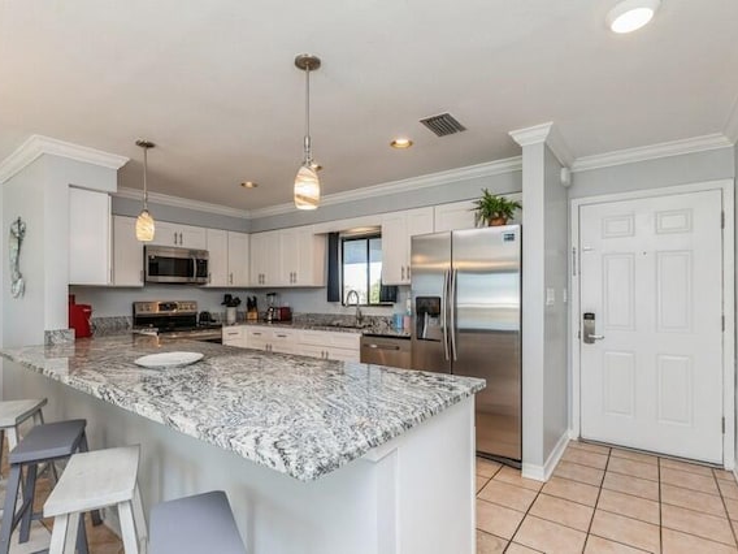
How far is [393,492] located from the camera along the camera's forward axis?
1.21 metres

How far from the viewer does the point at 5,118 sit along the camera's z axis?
2499mm

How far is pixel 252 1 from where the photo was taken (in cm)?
155

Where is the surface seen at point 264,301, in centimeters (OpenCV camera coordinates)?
(-149, 34, 576)

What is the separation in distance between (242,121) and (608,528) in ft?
10.5

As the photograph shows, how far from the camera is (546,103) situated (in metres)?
2.44

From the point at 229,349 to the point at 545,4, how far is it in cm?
240

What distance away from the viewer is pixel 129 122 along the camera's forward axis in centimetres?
259

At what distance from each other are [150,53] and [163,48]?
0.09 metres

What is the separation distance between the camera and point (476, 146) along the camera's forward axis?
314cm

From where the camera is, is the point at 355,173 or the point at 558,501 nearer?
the point at 558,501

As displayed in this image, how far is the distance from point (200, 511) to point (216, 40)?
1.85 metres

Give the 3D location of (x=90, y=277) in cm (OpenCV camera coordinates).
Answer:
(-215, 1, 307)

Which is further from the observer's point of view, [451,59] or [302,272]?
[302,272]

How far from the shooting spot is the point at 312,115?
2537 mm

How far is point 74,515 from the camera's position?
142 centimetres

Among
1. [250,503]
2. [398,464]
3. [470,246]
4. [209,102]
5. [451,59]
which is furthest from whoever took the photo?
[470,246]

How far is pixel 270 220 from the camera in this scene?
539 cm

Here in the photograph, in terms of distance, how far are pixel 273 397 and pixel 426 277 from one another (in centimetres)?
220

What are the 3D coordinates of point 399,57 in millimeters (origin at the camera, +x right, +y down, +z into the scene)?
(143, -1042, 1948)

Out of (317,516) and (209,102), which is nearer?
(317,516)

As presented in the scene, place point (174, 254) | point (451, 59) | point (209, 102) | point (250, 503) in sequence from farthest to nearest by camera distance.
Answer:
1. point (174, 254)
2. point (209, 102)
3. point (451, 59)
4. point (250, 503)

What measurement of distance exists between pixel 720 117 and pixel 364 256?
324 centimetres
